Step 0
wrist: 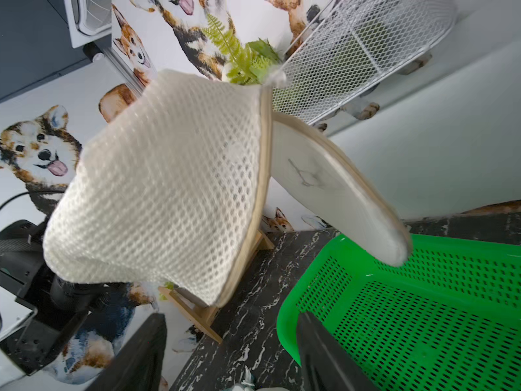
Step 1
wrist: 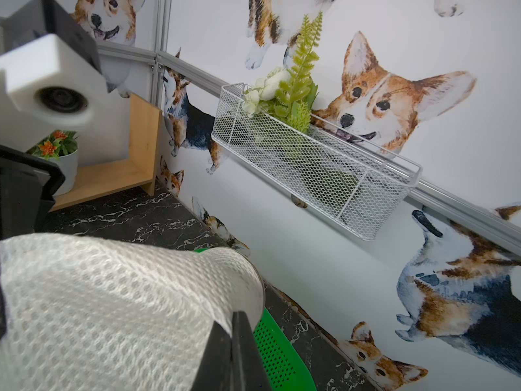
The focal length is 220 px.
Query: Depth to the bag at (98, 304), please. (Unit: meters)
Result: about 0.088 m
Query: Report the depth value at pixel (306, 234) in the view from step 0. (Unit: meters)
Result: about 0.790 m
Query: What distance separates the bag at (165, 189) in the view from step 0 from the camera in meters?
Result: about 0.108 m
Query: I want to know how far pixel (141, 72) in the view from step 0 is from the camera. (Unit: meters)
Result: about 0.774 m
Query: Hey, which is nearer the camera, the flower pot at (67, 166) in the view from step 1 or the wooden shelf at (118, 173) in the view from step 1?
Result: the flower pot
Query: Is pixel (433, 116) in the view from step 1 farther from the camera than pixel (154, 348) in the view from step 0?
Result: yes
